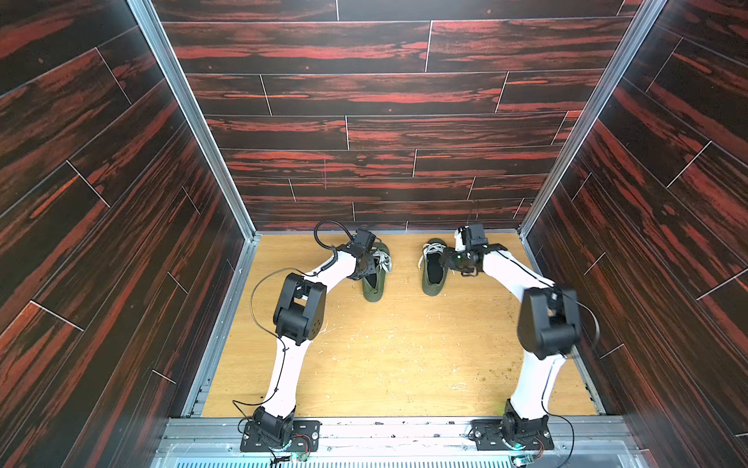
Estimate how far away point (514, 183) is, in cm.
106.7
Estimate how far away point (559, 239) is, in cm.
102.3
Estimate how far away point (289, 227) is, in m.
1.247
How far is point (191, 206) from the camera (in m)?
0.876
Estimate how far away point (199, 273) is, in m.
0.919
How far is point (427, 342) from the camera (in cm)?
92.0
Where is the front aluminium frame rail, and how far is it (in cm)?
(346, 442), 75.2 cm
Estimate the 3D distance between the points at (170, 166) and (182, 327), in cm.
45.9
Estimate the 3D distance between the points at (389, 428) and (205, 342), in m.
0.653
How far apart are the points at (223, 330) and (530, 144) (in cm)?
120.6
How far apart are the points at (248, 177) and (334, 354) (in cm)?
69.8
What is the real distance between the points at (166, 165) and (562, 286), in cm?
99.0
